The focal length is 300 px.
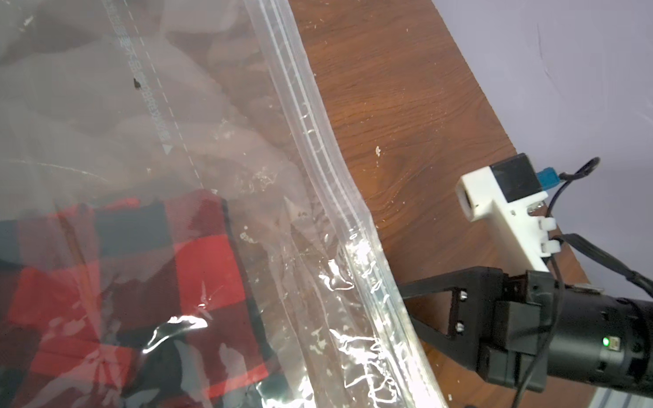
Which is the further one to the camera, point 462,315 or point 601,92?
point 601,92

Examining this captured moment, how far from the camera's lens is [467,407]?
0.287 ft

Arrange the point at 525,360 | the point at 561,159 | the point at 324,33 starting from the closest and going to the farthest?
1. the point at 525,360
2. the point at 324,33
3. the point at 561,159

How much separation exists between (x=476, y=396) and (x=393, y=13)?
414 millimetres

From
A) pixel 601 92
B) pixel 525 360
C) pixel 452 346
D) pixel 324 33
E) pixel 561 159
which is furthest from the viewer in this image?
pixel 561 159

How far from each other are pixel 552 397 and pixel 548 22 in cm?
40.2

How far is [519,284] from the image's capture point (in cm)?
19.1

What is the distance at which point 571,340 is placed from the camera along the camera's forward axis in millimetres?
179

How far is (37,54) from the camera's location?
183 millimetres

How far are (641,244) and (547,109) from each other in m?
0.19

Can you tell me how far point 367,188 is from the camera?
29.0cm

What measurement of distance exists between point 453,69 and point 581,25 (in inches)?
5.14

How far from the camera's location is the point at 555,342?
0.18 meters

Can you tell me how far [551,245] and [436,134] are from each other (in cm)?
18.9

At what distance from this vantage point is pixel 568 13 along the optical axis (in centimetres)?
38.0

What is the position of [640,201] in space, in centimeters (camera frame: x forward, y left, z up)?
(38.3, -37.2, 0.1)

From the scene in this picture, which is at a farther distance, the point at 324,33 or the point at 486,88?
the point at 486,88

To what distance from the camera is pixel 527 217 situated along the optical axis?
216 mm

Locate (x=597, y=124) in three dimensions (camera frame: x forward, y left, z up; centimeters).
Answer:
(39.2, -32.4, 8.7)

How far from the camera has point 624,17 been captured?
35.1 centimetres

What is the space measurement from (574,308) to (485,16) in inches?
15.18

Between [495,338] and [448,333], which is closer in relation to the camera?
[495,338]

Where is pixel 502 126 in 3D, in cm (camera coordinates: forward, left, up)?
(44.9, -24.5, 9.9)
